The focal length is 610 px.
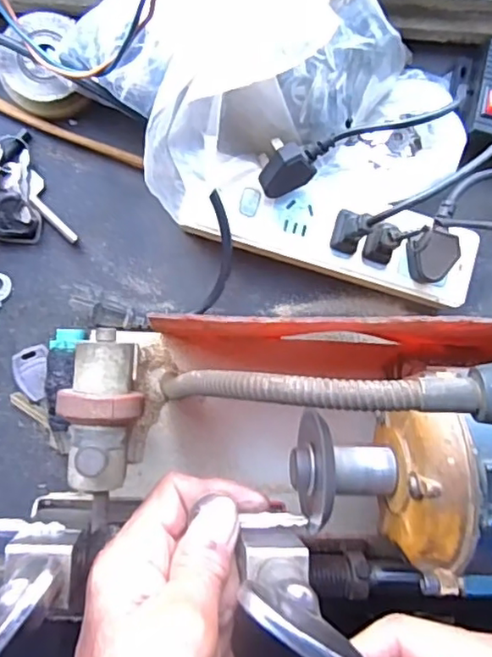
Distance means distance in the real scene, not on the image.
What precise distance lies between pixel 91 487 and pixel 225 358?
4.84 inches

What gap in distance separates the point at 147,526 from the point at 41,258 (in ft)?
0.657

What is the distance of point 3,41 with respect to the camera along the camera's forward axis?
0.348 meters

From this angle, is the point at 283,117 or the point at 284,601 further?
the point at 283,117

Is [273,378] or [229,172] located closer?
[273,378]

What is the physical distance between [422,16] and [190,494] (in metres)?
0.333

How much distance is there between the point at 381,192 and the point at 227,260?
0.111m

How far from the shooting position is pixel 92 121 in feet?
1.285

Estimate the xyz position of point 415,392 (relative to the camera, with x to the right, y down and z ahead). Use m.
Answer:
(0.055, 0.020, 0.201)

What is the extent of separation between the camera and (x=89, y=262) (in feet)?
1.309

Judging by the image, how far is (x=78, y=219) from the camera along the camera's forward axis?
1.304ft

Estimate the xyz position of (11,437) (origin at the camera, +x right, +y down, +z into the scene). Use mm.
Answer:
(-148, 68, 388)

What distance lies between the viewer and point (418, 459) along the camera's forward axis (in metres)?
0.276

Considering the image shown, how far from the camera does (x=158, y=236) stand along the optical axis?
0.402 meters

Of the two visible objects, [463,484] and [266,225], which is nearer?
[463,484]

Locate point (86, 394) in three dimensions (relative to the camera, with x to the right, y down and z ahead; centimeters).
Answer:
(-7.0, 2.9, 27.0)

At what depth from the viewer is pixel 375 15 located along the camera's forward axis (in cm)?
36.0

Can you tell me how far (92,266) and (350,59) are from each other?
21.0 centimetres

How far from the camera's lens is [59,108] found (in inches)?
14.94

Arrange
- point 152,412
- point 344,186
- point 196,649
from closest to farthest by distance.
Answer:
point 196,649
point 152,412
point 344,186

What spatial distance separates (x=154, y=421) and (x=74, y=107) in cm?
20.8

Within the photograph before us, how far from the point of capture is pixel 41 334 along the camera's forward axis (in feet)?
1.283

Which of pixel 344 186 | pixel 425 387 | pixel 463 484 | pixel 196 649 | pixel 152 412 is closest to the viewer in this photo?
pixel 425 387
